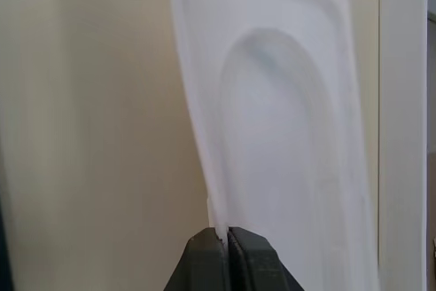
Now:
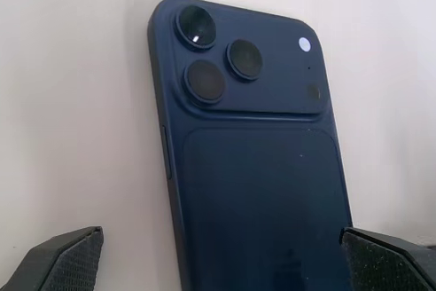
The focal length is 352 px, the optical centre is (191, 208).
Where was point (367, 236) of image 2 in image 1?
on the gripper
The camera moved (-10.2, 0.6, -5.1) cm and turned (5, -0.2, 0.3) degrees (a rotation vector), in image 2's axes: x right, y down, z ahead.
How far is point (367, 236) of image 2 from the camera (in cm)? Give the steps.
Same point in image 1: it moves with the camera, so can't triangulate
Estimated depth ≈ 8.8 cm
